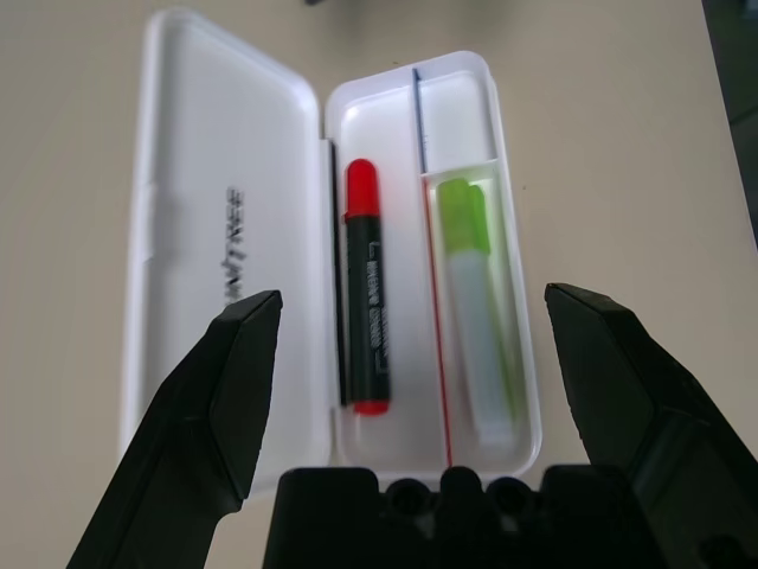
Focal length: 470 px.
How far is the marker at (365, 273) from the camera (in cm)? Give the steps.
True size ≈ 12.1 cm
Endpoints: (361, 159), (371, 415)
Size in the image = √((371 - 361)² + (415 - 159)²) = 256 px
Depth = focal length · true size / size in the image = 470 · 12.1 / 256 = 22.2 cm
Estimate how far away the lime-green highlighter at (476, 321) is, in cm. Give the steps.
True size ≈ 11.3 cm
Endpoints: (458, 179), (493, 444)
Size in the image = √((493 - 458)² + (444 - 179)²) = 267 px
Depth = focal length · true size / size in the image = 470 · 11.3 / 267 = 19.9 cm
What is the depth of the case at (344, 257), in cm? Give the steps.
True size ≈ 15.4 cm
Endpoints: (130, 247), (520, 266)
Size in the image = √((520 - 130)² + (266 - 247)²) = 390 px
Depth = focal length · true size / size in the image = 470 · 15.4 / 390 = 18.6 cm
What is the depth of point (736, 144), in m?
0.189
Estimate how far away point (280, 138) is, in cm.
22.2
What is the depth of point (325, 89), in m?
0.259
